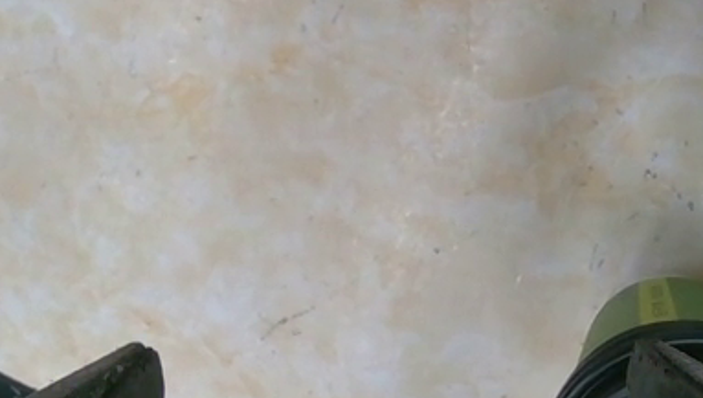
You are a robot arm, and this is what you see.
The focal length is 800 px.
The camera's distance to the surface at (x=386, y=219) comes out to 346 millimeters.
From the surface at (x=580, y=66) to the surface at (x=105, y=272) it is 242 millimeters.
The straight-line distance between the surface at (x=665, y=131) and the surface at (x=386, y=219) is 121 millimeters.
The distance between the lens and the surface at (x=105, y=272) is 393 millimeters.
